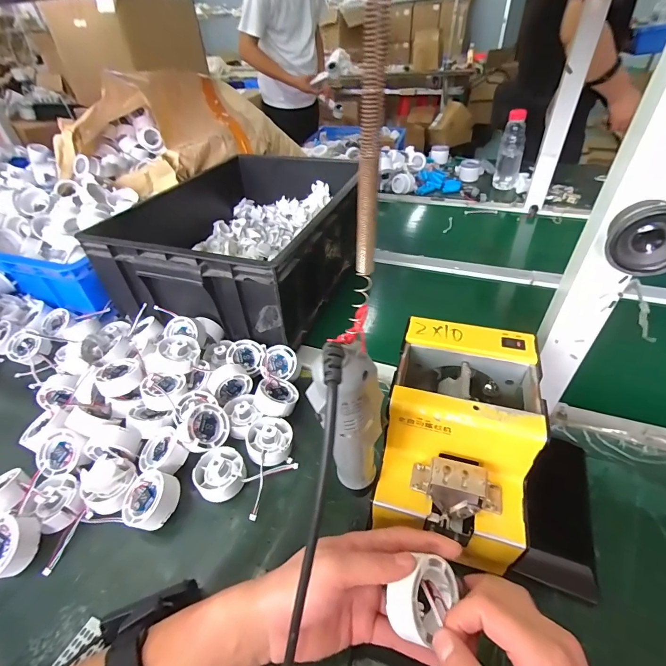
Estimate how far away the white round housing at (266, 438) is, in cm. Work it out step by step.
Opposite edges: (268, 416), (268, 467)
Actual span ≈ 6.2 cm
Apparent span = 467 - 416 = 51 px
Focal length ≈ 360 px
Distance from the camera = focal length × actual span / apparent span = 360 × 6.2 / 51 = 43.8 cm
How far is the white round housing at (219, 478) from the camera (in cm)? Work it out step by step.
Opposite edges: (219, 447), (219, 503)
Actual span ≈ 6.5 cm
Apparent span = 503 - 447 = 56 px
Distance from the camera = focal length × actual span / apparent span = 360 × 6.5 / 56 = 41.8 cm
